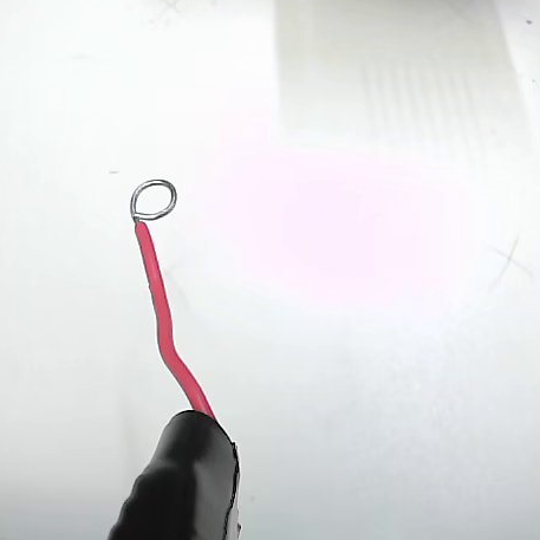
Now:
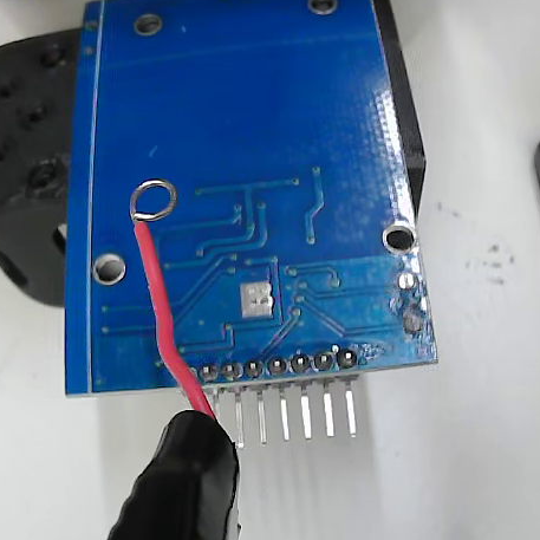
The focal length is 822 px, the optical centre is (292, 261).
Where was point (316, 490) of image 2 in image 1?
[451, 104]
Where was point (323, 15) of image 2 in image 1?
out of view
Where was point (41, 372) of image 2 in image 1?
[214, 15]
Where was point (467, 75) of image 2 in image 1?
out of view
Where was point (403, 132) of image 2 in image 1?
out of view
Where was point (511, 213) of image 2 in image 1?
out of view
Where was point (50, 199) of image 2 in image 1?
out of view
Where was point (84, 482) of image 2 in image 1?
[250, 87]
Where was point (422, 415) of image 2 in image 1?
[528, 69]
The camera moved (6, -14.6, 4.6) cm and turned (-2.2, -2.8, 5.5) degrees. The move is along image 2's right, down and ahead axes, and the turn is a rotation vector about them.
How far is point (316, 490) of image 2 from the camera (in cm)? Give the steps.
In image 1: (451, 104)
Lens distortion: too large to triangulate
Depth by eye ≈ 24.3 cm
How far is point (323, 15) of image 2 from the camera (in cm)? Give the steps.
In image 1: out of view, so can't triangulate
Depth by eye ≈ 22.9 cm
